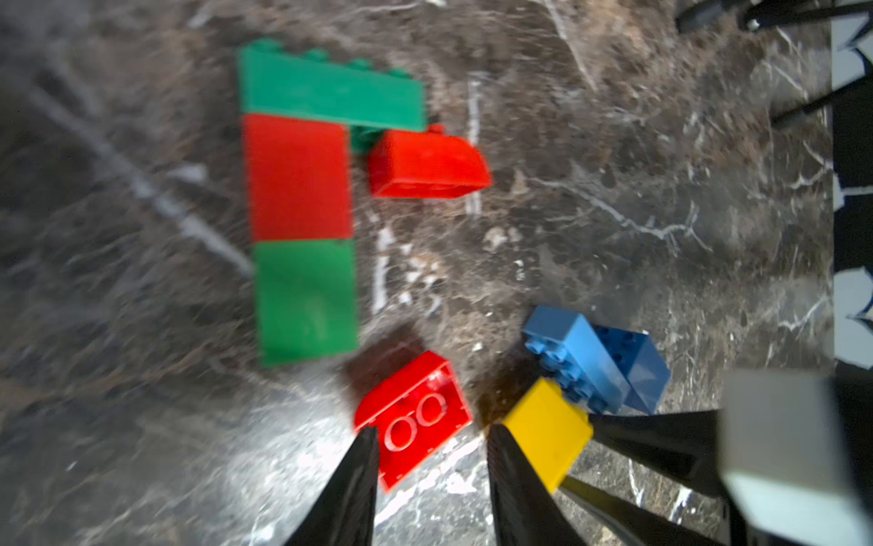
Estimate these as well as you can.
- Operator question: how far should I jog the arm left/right and up/down to center on the long dark green brick at (330, 91)?
A) left 3.5 cm and up 9.0 cm
B) right 3.5 cm and down 9.0 cm
C) right 3.5 cm and up 9.0 cm
D) left 3.5 cm and down 9.0 cm
- A
- In the wrist cam, what up/down offset separates the end effector's pointing axis from the lighter green brick at (308, 300)?
A) down 3.1 cm
B) up 3.1 cm
- B
- For alignment with the orange-red brick at (427, 162), how should the TCP move across and up or down in its own frame?
A) left 0.1 cm and up 6.7 cm
B) left 0.1 cm and down 6.7 cm
- A
- In the left-right direction, how far is the dark blue brick at (636, 366) from the fingers?
A) left 12.7 cm
B) right 12.7 cm
- B
- Is the loose red brick at (415, 421) within a radius of 1.9 cm around the gripper fingertips?
A) No
B) Yes
- A
- how much do we shift the wrist sideways to center the fingers on the lighter green brick at (308, 300)
A) right 4.1 cm
B) left 4.1 cm
- B
- Estimate how much forward motion is left before the fingertips draw level with the lighter green brick at (308, 300).
A) 2.6 cm
B) 1.4 cm
- A
